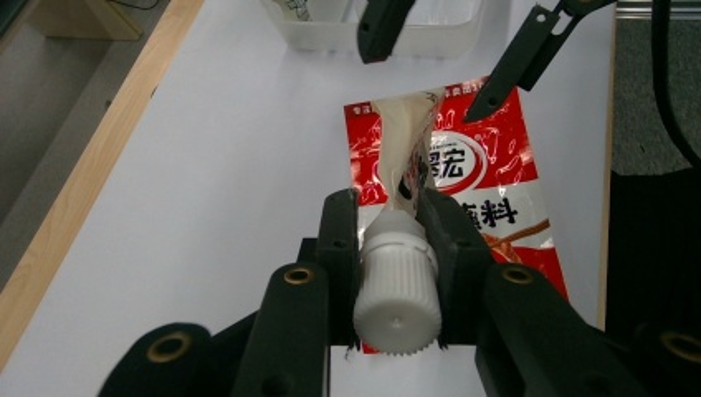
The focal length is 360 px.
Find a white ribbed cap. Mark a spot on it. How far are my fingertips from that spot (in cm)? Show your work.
Where the fingertips would meet: pixel (381, 222), depth ≈ 11.4 cm
White ribbed cap: pixel (397, 308), depth ≈ 7.8 cm
Forward = object depth - fingertip depth = 7.8 - 11.4 = -3.6 cm
Right of the fingertips ≈ 0.1 cm
Down from the fingertips ≈ 1.6 cm
Total distance = √(forward² + right² + down²) = √((-3.6)² + 0.1² + 1.6²) = 3.9 cm
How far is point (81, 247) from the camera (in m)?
0.38
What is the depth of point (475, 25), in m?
0.33
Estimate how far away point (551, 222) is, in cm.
28.5
